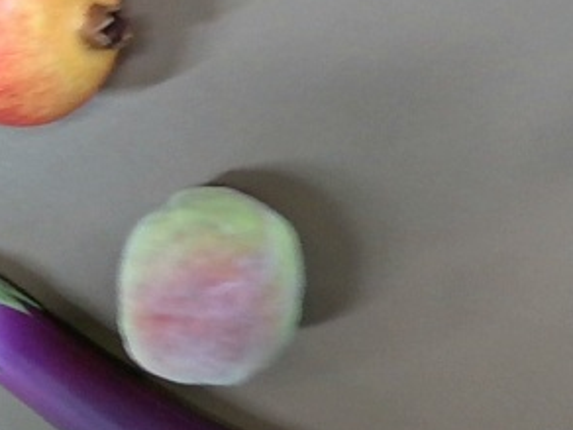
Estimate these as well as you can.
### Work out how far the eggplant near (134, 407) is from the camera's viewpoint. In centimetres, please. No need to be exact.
Around 35 cm

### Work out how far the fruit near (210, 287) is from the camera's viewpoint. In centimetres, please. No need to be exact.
Around 28 cm

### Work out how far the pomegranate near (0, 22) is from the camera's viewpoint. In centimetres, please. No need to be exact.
Around 25 cm

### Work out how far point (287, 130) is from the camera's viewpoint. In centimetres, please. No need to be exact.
Around 31 cm

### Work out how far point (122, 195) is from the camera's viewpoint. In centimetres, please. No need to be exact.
Around 34 cm

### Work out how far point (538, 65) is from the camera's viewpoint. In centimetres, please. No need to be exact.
Around 28 cm

